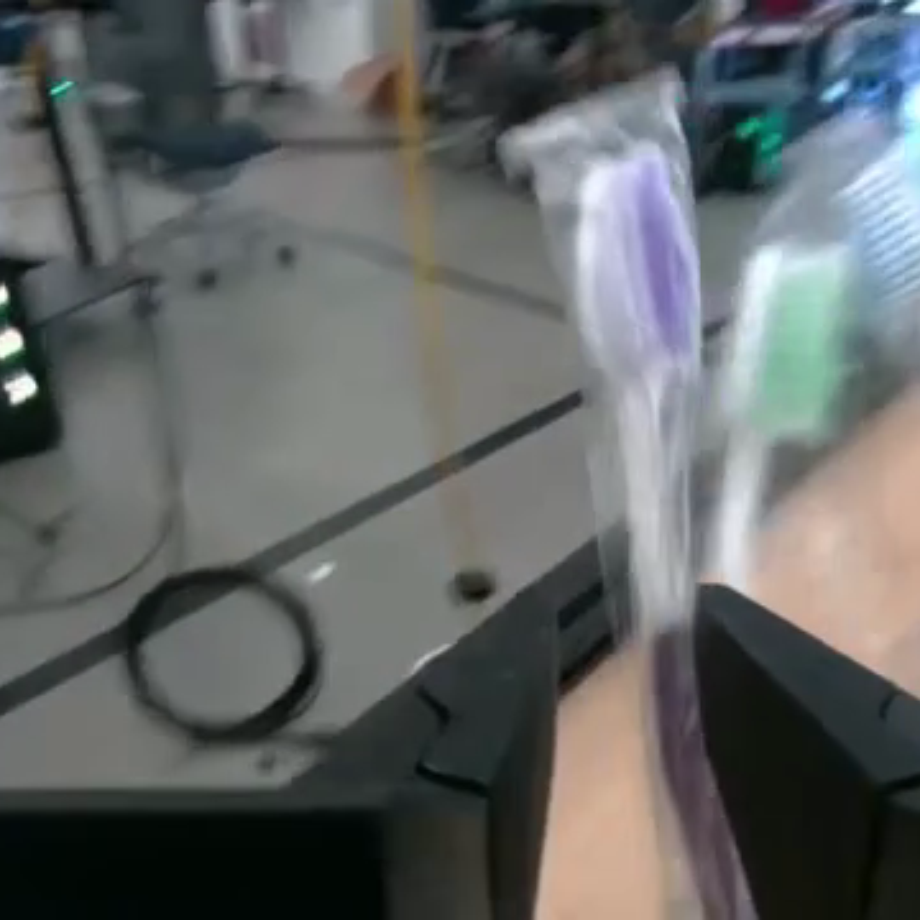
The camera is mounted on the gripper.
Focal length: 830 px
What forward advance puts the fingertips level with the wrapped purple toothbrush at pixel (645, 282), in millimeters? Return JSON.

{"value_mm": 13}

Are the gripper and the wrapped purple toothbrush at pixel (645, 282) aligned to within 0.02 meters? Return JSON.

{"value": false}

